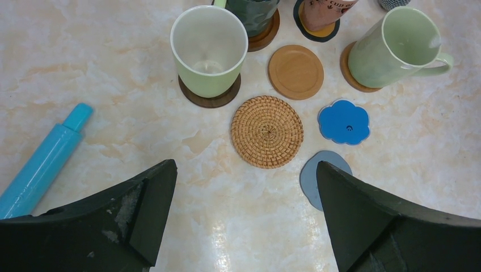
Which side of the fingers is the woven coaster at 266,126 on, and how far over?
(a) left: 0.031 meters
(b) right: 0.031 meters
b
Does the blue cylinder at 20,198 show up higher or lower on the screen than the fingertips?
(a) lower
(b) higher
a
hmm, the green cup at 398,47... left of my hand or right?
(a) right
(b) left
a
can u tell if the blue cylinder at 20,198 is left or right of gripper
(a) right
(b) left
b
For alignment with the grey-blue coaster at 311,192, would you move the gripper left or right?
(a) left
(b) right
b
